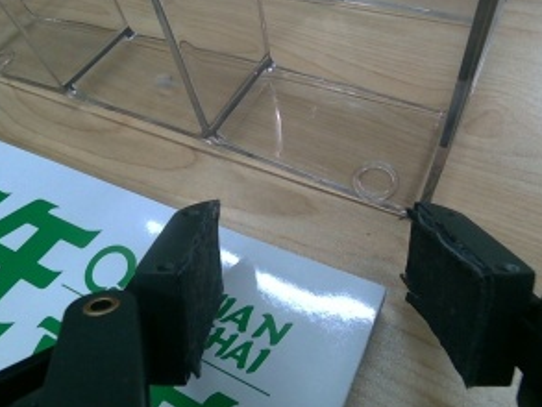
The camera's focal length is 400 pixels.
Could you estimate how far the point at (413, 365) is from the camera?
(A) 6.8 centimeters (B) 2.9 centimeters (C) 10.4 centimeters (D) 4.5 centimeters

(C)

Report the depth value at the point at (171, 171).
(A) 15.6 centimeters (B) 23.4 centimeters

(A)

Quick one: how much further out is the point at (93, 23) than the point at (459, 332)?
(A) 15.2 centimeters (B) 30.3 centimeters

(A)

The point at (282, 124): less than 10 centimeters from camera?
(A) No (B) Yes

(A)

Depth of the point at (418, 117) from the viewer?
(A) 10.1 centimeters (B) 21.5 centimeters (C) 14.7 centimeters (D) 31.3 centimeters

(C)

